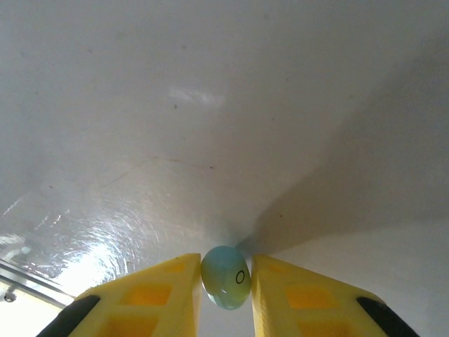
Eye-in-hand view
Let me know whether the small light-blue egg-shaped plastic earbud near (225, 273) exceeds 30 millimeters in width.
No
